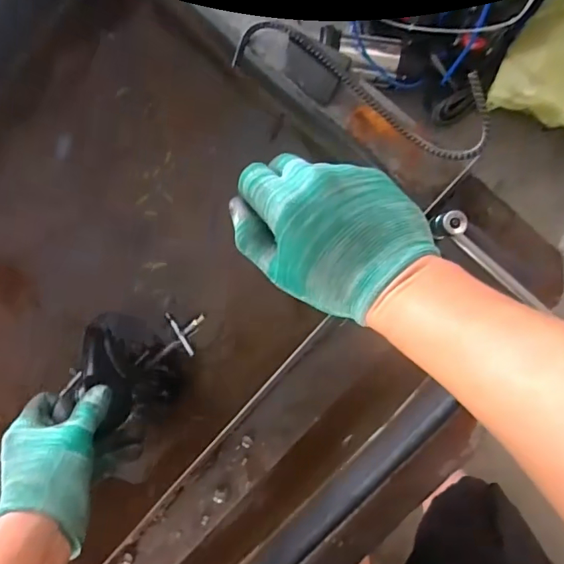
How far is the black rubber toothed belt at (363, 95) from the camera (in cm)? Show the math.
Edge pixels: (232, 56), (489, 124)
Physical size ~ 20.1 cm
Size in pixels = sqrt((489 - 232)**2 + (124 - 56)**2) = 266 px
Focal length ~ 480 px
Depth = focal length * physical size / size in pixels = 480 * 20.1 / 266 = 36.3 cm
